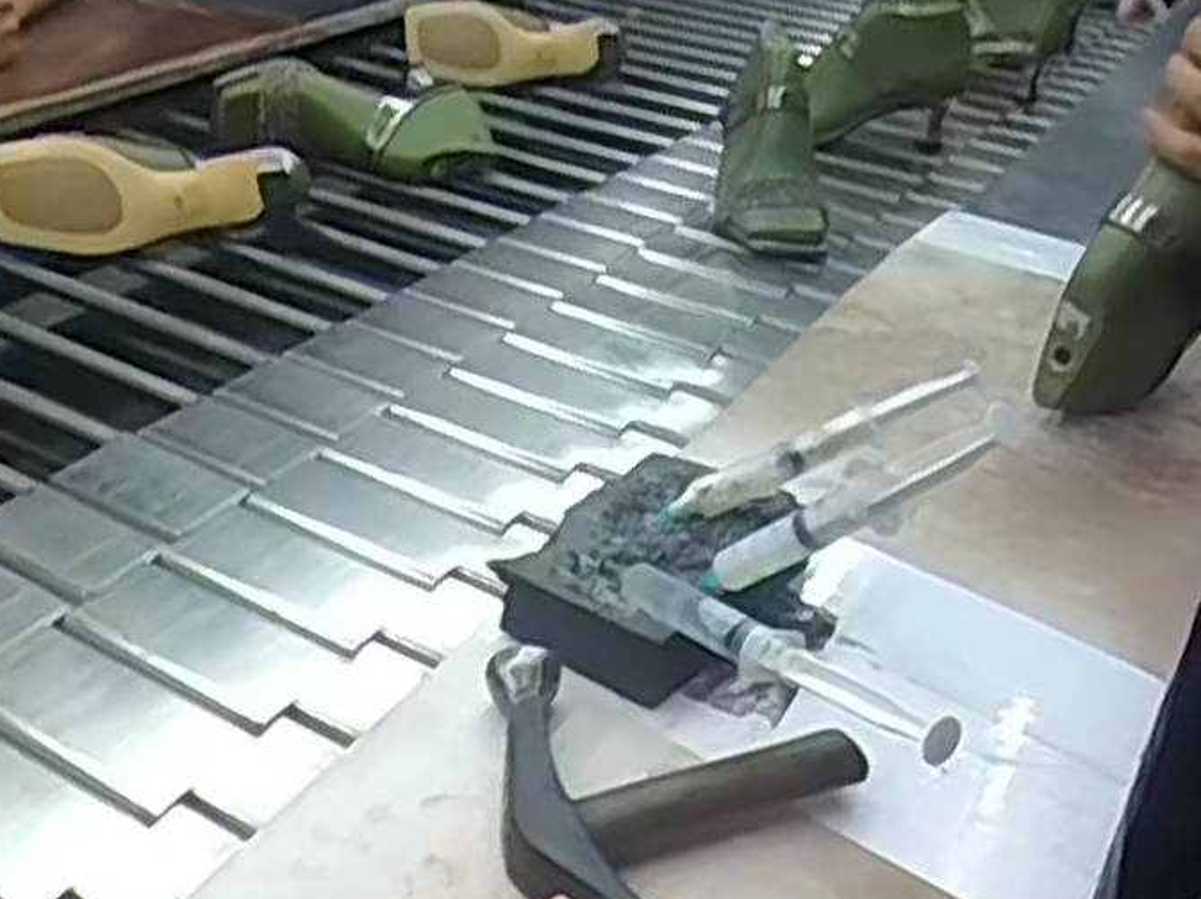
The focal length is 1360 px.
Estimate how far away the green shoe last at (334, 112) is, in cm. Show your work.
Edge pixels: (212, 95), (493, 146)
True span ≈ 24.2 cm
Span in the image = √((493 - 212)² + (146 - 95)²) = 286 px
Distance = focal length · true span / span in the image = 1360 · 24.2 / 286 = 115.1 cm
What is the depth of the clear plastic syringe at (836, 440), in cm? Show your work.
Edge pixels: (668, 517), (976, 377)
True span ≈ 14.5 cm
Span in the image = √((976 - 668)² + (517 - 377)²) = 338 px
Distance = focal length · true span / span in the image = 1360 · 14.5 / 338 = 58.3 cm
